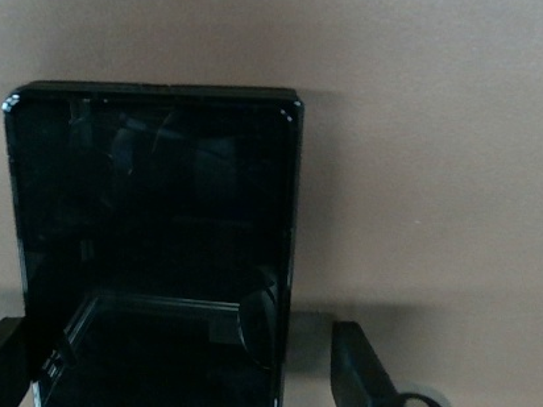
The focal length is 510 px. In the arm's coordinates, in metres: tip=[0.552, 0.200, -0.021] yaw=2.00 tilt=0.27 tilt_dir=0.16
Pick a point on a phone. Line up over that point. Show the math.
Phone: at (153, 191)
Spot straight below the gripper: (182, 331)
Offset right in the image ≈ -0.001 m
Offset up in the image ≈ 0.062 m
Image right, in the arm's axes = (cos(yaw), sin(yaw)) = (cos(2.00), sin(2.00)) = (-0.416, 0.909)
Image up, in the arm's axes = (-sin(yaw), cos(yaw)) = (-0.909, -0.416)
Move = offset right × image right + offset up × image up = -0.001 × (-0.416, 0.909) + 0.062 × (-0.909, -0.416) = (-0.056, -0.027) m
Goal = tip + move = (0.552, 0.200) + (-0.056, -0.027) = (0.496, 0.173) m
Distance to move = √((-0.056)² + (-0.027)²) = 0.062 m
Lined up before the move (within 0.02 m)? 0.062 ≥ 0.02, so no
